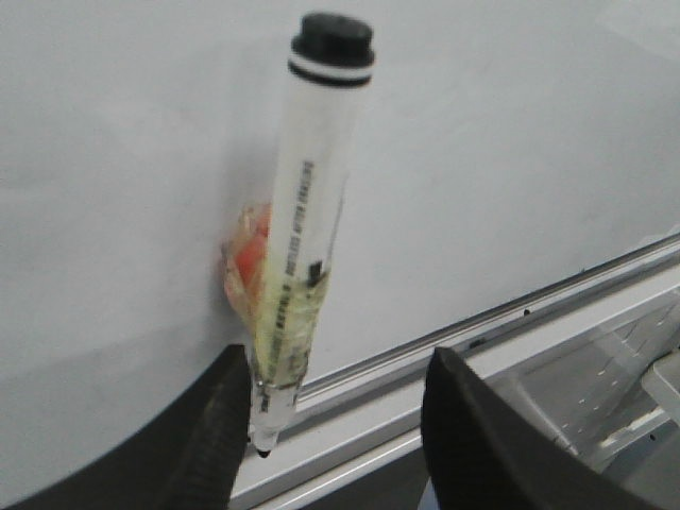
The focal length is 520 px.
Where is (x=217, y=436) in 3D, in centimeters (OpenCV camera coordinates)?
(-2.0, 3.3, 8.5)

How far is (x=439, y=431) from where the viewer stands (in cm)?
10.2

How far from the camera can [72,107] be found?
97 mm

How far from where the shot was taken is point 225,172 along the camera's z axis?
121 millimetres

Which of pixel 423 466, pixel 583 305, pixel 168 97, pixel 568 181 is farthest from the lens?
pixel 423 466

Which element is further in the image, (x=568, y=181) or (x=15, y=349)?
(x=568, y=181)

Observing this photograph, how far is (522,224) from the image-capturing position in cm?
20.0

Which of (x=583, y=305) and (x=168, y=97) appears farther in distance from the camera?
(x=583, y=305)

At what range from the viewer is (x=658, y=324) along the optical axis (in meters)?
0.406

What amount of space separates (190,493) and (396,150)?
99 millimetres

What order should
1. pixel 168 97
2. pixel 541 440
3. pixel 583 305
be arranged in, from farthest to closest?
pixel 583 305, pixel 168 97, pixel 541 440

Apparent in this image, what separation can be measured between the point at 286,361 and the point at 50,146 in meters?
0.074

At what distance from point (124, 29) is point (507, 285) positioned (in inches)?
7.17

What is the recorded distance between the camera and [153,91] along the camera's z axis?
10.2 centimetres

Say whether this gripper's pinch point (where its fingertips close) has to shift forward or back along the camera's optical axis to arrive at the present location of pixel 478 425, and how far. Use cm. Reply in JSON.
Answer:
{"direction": "back", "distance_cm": 3.4}

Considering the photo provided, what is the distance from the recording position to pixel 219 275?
14.1 centimetres

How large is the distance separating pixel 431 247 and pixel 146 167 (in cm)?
10.2

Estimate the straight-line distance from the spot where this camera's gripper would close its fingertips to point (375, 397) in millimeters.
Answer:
148

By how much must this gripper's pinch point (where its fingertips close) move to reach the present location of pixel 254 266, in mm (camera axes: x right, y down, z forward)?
(-21, -25, 12)

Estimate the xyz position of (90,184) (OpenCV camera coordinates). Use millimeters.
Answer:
(-51, -10, 107)

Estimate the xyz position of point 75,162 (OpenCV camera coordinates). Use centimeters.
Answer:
(-5.2, -1.4, 10.3)

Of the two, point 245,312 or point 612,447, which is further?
point 612,447

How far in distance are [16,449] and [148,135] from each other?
10.3 centimetres

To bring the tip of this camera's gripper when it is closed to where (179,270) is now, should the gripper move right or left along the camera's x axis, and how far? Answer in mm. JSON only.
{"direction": "left", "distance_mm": 41}

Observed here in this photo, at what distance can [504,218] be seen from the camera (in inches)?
7.52

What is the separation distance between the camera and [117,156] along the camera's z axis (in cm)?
10.6

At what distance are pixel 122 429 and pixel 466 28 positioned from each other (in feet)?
0.499
